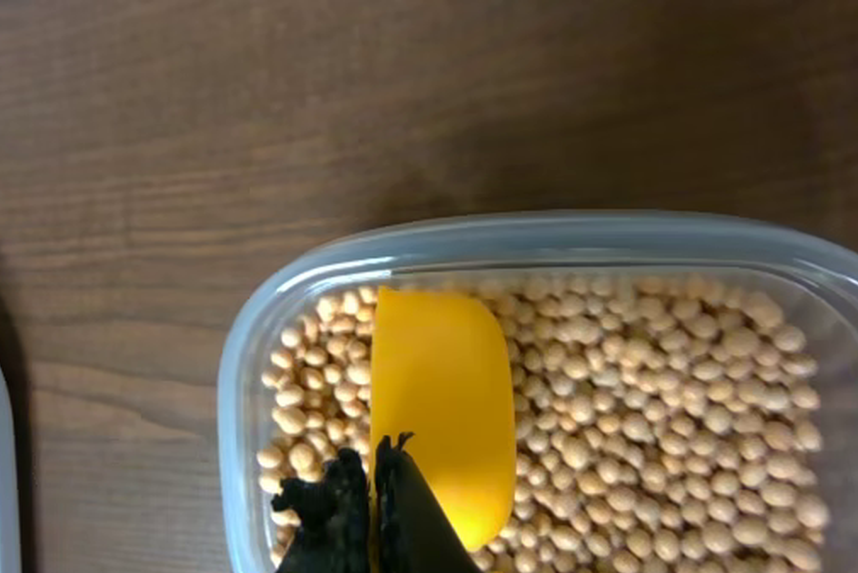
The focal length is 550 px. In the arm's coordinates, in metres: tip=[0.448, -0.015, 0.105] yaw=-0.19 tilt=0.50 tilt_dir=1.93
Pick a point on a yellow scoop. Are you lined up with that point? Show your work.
Yellow scoop: pixel (462, 439)
Where the gripper would land: (439, 396)
Error right in the image ≈ 0.017 m
Error up in the image ≈ 0.006 m, ignoring height (the point only appears below the landing spot because of the viewpoint)
Image right, in the arm's axes = (cos(yaw), sin(yaw)) = (cos(-0.19), sin(-0.19)) = (0.982, -0.189)
Image up, in the arm's axes = (-sin(yaw), cos(yaw)) = (0.189, 0.982)
Move = error right × image right + error up × image up = 0.017 × (0.982, -0.189) + 0.006 × (0.189, 0.982) = (0.018, 0.003) m
New position = tip + move = (0.448, -0.015) + (0.018, 0.003) = (0.466, -0.012) m
Distance to move = √(0.018² + 0.003²) = 0.018 m
Lined up (within 0.02 m)? 0.018 < 0.02, so yes
